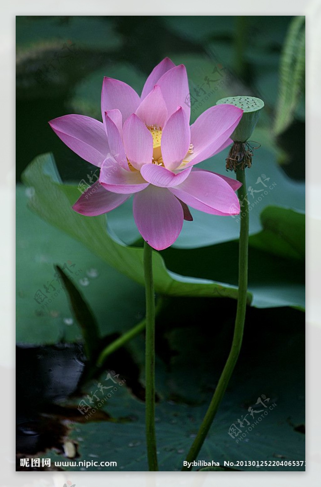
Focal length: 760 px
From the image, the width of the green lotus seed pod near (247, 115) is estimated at 4.9 cm.
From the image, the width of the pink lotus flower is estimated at 18.7 cm.
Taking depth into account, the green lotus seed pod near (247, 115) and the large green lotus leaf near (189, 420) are 36.2 cm apart.
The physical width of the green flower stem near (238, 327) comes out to 0.9 cm.
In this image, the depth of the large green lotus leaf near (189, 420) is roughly 89.6 cm.
